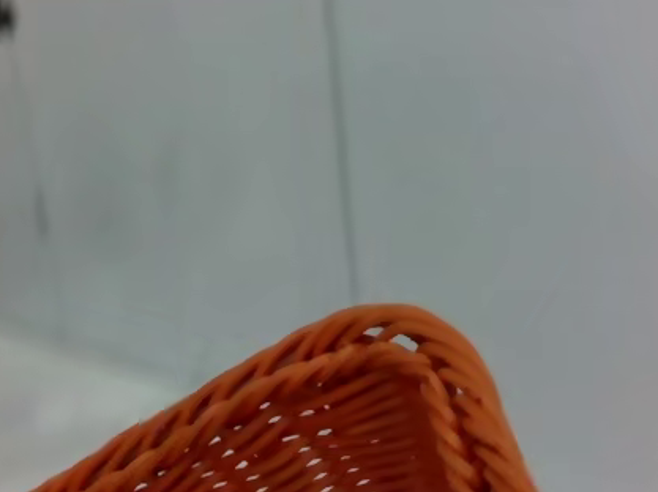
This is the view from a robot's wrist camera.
<question>Distance between point x=24, y=3 and point x=437, y=194 please
[centimetres]</question>
<answer>44.2 cm</answer>
<question>How far from the camera would you say point x=56, y=339 is (centimetres)?</question>
<answer>98.0 cm</answer>
<question>I need the actual distance from point x=54, y=205 to point x=27, y=166, not the on-screen one. [centimetres]</question>
<answer>4.8 cm</answer>
<question>point x=24, y=3 or point x=358, y=243 nearer to camera</question>
<answer>Point x=358, y=243</answer>
<question>What's the z-distance of point x=456, y=308 from the camera (centimetres)?</question>
<answer>62.8 cm</answer>
